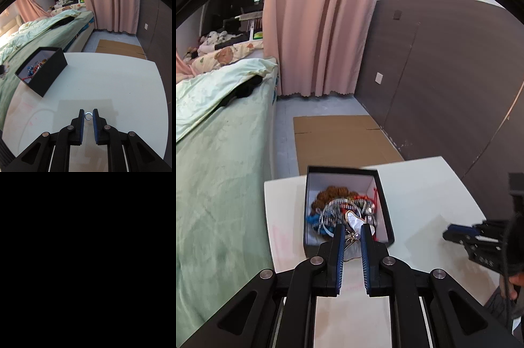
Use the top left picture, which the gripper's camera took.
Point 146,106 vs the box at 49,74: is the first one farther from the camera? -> No
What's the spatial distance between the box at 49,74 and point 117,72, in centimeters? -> It's about 16.0 cm.
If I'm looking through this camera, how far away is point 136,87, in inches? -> Depth: 6.0 in.
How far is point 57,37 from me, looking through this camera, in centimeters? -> 40.8 cm or so.
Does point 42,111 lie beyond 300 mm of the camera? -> No
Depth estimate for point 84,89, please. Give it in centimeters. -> Looks like 17.1 cm.
